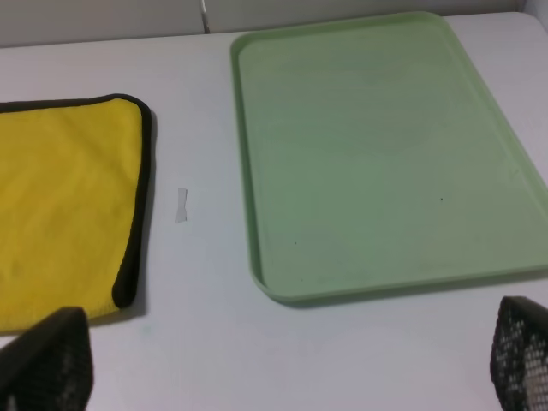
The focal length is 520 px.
(1) Between the surface at (141,275) and the tray at (377,154), which is further from where the shot was taken?
Solution: The tray at (377,154)
(2) At what distance from the camera does the surface at (517,159) appear?
Solution: About 0.513 m
(3) is the surface at (524,338) nearer to camera compared to the surface at (134,316)
(yes/no)
Solution: Yes
(4) please estimate depth for the surface at (362,377)
Solution: About 0.382 m
(5) Report the depth value at the surface at (263,333).
Solution: About 0.407 m
(6) Distance of the surface at (513,125) from the lens?
Solution: About 0.546 m
